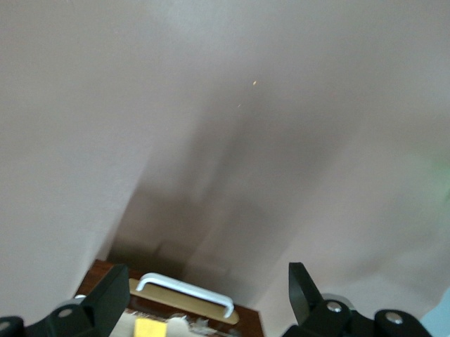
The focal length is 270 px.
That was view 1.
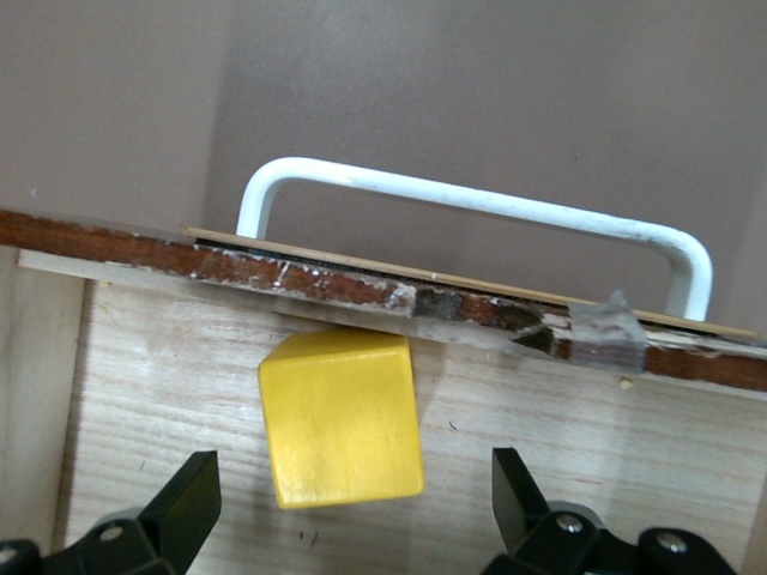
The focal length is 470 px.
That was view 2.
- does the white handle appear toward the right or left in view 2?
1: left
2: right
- 2
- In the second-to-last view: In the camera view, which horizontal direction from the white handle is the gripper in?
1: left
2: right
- 2
